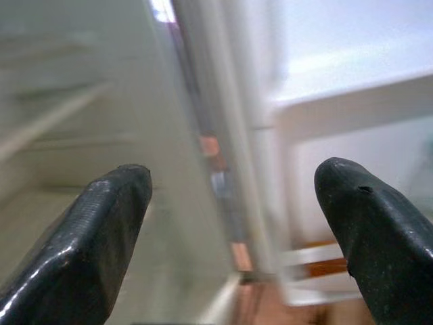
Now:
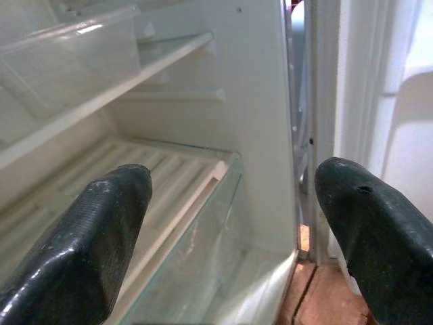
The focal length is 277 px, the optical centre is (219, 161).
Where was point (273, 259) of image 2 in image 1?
[215, 283]
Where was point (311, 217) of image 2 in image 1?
[245, 234]
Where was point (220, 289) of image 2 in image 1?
out of view
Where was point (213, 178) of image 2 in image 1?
hidden
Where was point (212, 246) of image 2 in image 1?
[148, 281]
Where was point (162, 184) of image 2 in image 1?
hidden
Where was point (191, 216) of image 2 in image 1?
hidden
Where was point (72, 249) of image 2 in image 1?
on the gripper
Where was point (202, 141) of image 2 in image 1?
hidden
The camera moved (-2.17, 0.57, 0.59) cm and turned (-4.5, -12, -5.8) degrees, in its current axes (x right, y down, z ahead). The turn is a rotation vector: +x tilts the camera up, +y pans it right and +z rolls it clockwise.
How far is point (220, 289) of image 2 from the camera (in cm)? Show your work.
Match in image 1: out of view, so can't triangulate
Depth by eye ≈ 46.0 cm
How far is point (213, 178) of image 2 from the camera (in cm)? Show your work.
Match in image 1: hidden, so can't triangulate
Depth by eye ≈ 37.5 cm
